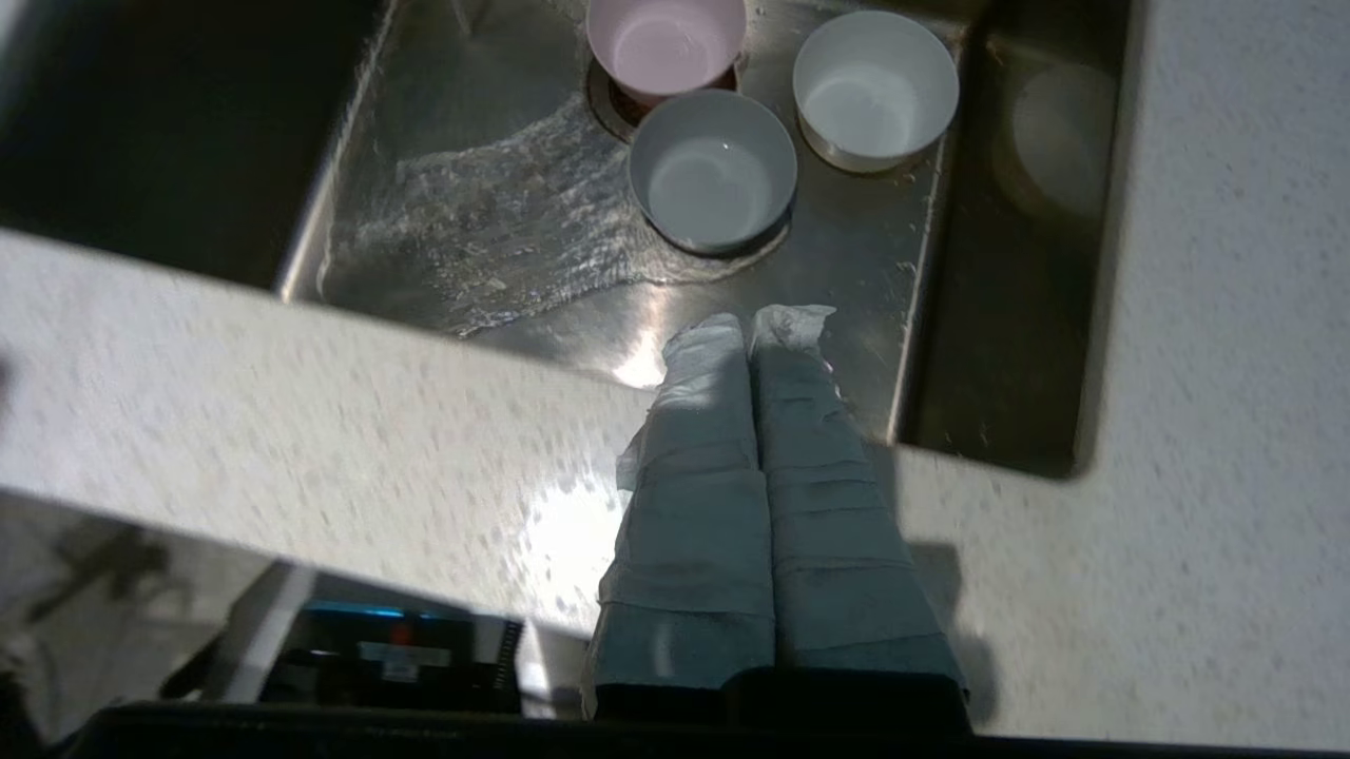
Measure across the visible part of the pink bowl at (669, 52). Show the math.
True size: about 11.1 cm
Opposite edges: (594, 52), (737, 52)
Apparent size = 737 - 594 = 143 px
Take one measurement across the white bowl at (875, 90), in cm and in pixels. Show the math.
True size: about 11.9 cm
Opposite edges: (797, 104), (957, 76)
Apparent size = sqrt((957 - 797)^2 + (104 - 76)^2) = 162 px
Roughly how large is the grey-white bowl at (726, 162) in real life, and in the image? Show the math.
True size: about 11.9 cm
Opposite edges: (640, 206), (787, 133)
Apparent size = sqrt((787 - 640)^2 + (206 - 133)^2) = 164 px
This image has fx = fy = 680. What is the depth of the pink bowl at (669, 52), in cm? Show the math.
Depth = focal length * true size / apparent size = 680 * 11.1 / 143 = 52.8 cm
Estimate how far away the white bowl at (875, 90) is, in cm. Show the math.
Depth = focal length * true size / apparent size = 680 * 11.9 / 162 = 50.0 cm
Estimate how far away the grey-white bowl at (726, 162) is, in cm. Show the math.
Depth = focal length * true size / apparent size = 680 * 11.9 / 164 = 49.3 cm
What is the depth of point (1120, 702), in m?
0.248
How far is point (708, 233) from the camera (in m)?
0.509
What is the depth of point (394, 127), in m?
0.541
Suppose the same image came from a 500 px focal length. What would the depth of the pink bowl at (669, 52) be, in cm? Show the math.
Depth = focal length * true size / apparent size = 500 * 11.1 / 143 = 38.8 cm
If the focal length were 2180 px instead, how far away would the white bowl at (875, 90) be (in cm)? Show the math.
Depth = focal length * true size / apparent size = 2180 * 11.9 / 162 = 160.1 cm
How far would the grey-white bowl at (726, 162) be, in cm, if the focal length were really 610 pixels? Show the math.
Depth = focal length * true size / apparent size = 610 * 11.9 / 164 = 44.3 cm
